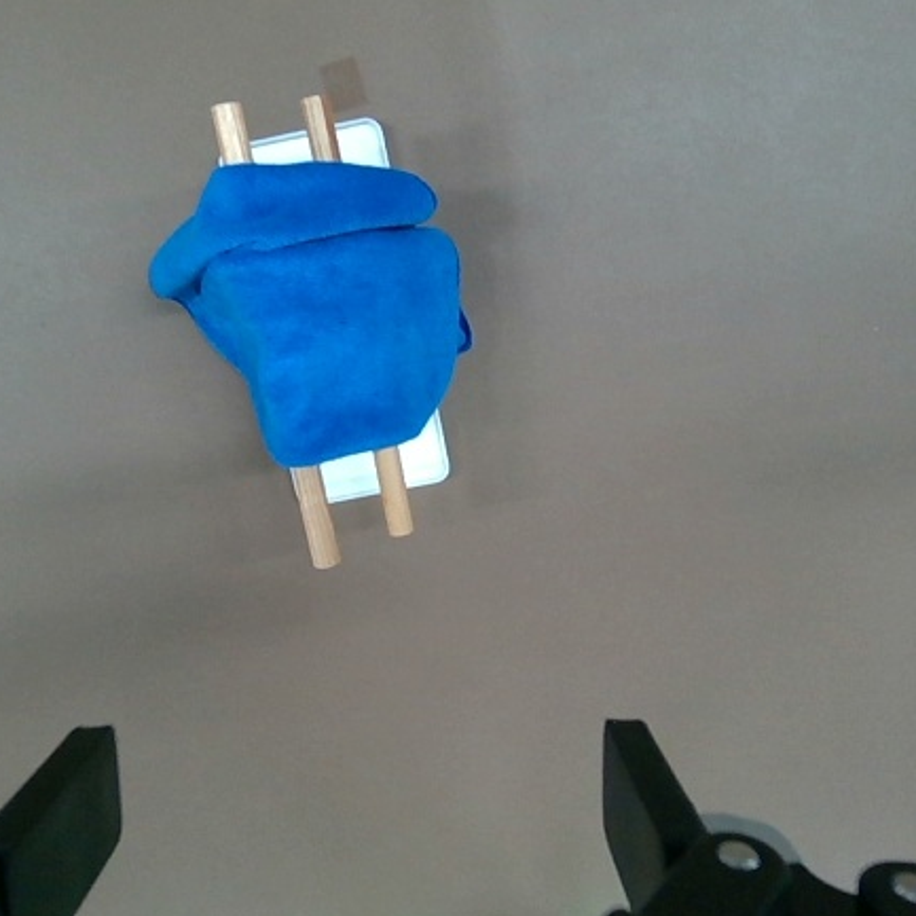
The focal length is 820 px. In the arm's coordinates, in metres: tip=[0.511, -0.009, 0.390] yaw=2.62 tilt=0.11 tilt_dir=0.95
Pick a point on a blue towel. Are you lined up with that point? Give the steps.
Blue towel: pixel (309, 271)
Going straight down, the gripper lands at: (404, 435)
Error right in the picture: about -0.043 m
Error up in the picture: about 0.089 m
Picture right, in the arm's axes = (cos(yaw), sin(yaw)) = (cos(2.62), sin(2.62)) = (-0.867, 0.498)
Picture up, in the arm's axes = (-sin(yaw), cos(yaw)) = (-0.498, -0.867)
Move = error right * picture right + error up * picture up = -0.043 * (-0.867, 0.498) + 0.089 * (-0.498, -0.867) = (-0.007, -0.099) m
New position = tip + move = (0.511, -0.009) + (-0.007, -0.099) = (0.504, -0.108) m
Length of the move = sqrt((-0.007)^2 + (-0.099)^2) = 0.099 m
Lined up (within 0.02 m)? 0.099 >= 0.02, so no
